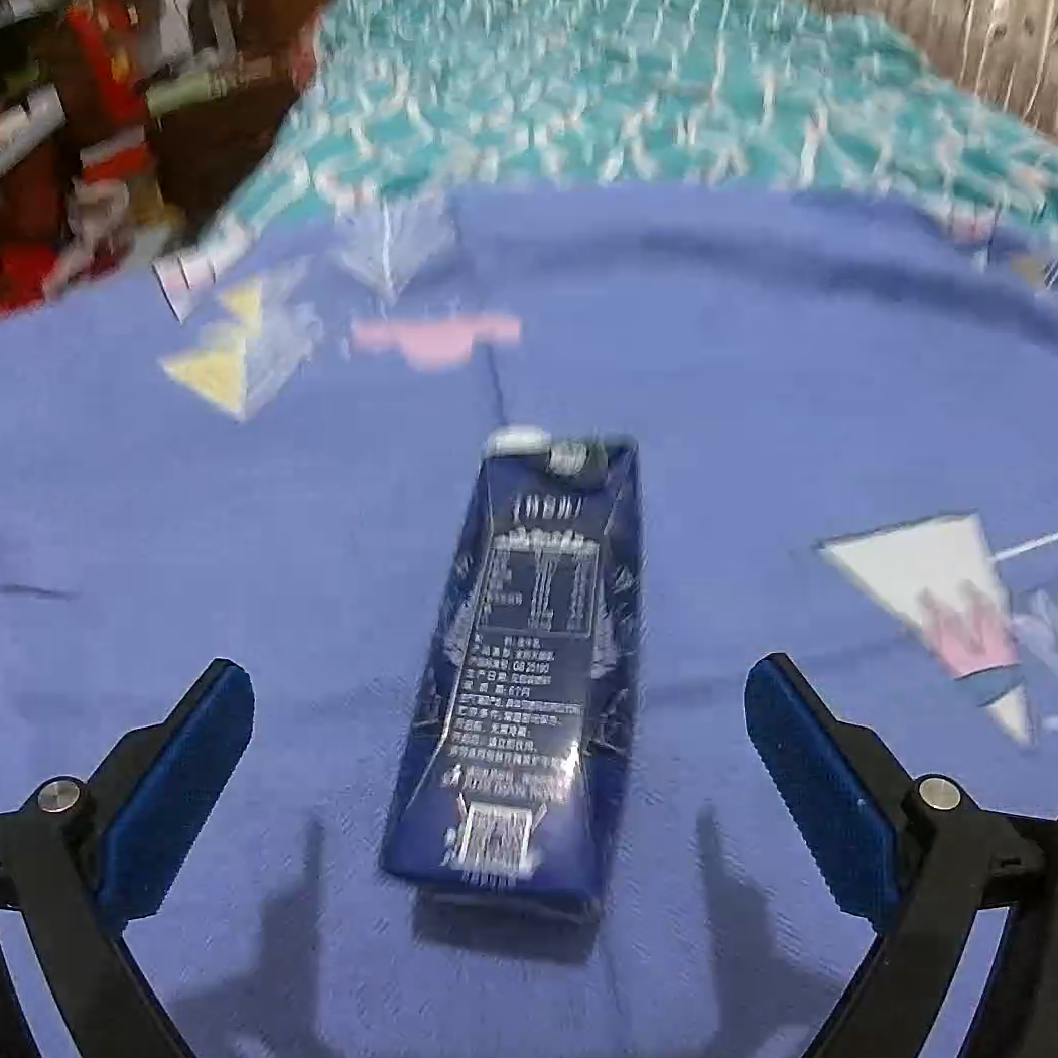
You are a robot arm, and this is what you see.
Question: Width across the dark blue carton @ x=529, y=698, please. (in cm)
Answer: 4.8 cm

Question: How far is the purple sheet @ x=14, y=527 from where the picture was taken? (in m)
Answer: 0.227 m

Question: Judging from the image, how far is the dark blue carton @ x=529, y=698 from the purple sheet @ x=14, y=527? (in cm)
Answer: 25.9 cm

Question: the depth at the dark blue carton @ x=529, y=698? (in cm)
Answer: 12.9 cm

